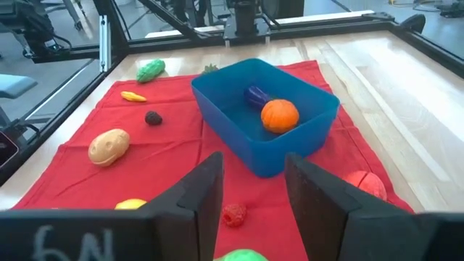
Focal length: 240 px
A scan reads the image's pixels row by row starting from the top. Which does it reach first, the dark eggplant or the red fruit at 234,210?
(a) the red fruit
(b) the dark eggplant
(b) the dark eggplant
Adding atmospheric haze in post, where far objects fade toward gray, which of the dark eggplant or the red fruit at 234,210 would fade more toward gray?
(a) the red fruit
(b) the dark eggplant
(b) the dark eggplant
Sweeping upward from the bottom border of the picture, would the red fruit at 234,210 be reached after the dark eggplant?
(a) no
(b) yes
(a) no
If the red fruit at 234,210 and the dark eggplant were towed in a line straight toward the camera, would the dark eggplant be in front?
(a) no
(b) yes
(a) no
